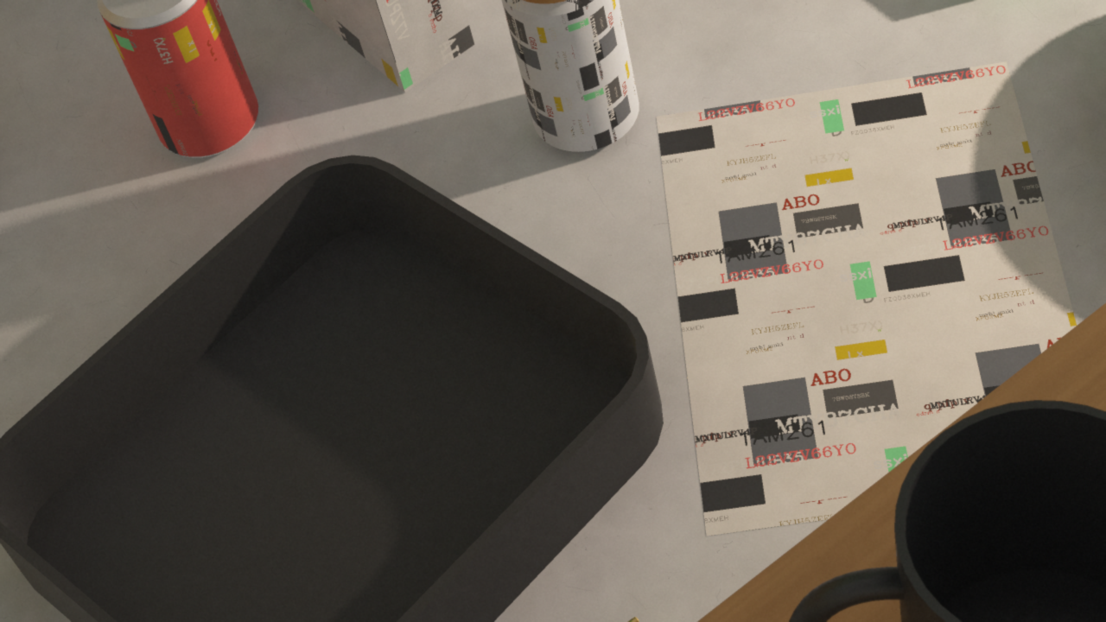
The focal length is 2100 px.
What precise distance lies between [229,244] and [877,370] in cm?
36.6

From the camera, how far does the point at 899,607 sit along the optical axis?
72.0cm

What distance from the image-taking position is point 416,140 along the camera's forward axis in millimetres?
1285

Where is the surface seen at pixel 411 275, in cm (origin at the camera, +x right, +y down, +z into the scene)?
(-8.2, -2.1, 121.6)

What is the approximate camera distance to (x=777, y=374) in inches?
44.65

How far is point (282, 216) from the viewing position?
3.937 ft

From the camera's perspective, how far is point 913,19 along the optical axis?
4.189 ft

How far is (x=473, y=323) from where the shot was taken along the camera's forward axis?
1.187 meters

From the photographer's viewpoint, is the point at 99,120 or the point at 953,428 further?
the point at 99,120

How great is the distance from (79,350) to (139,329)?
0.090 m

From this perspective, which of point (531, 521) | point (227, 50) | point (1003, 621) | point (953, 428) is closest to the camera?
point (953, 428)

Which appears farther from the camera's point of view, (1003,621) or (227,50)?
(227,50)

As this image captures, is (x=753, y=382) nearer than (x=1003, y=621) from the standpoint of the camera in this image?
No

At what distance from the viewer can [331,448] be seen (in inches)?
45.28

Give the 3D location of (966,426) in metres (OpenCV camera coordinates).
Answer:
(0.126, 0.035, 0.640)

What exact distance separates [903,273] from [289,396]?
35.0 centimetres

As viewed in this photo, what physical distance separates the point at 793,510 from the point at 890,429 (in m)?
0.070

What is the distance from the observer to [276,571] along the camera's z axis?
1108 millimetres

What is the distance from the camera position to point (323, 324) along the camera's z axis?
1.205m

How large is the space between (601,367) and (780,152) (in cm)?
18.1

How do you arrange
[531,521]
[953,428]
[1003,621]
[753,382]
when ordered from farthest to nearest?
[753,382]
[531,521]
[1003,621]
[953,428]

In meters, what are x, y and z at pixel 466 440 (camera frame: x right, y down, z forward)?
(-0.047, 0.070, 1.139)

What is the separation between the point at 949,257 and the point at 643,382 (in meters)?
0.205
